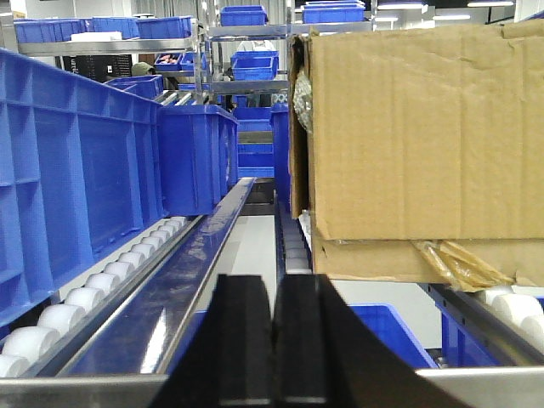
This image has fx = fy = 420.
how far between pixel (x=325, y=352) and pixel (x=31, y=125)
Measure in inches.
Around 11.0 inches.
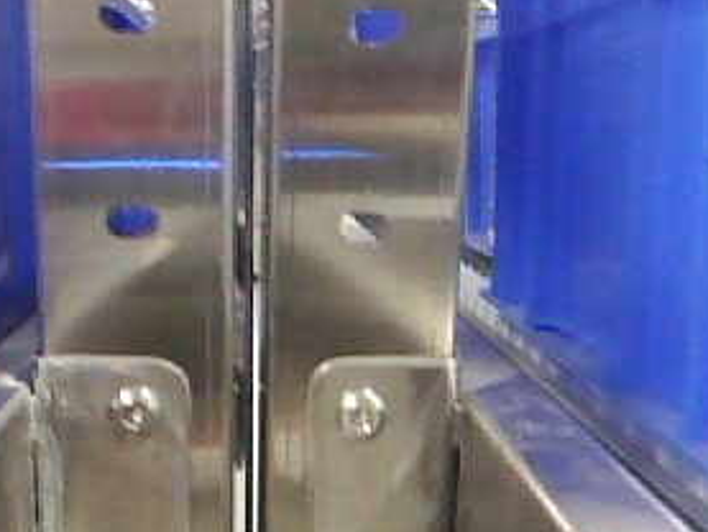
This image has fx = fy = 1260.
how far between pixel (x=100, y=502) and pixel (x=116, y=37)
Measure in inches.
Around 4.7 inches.
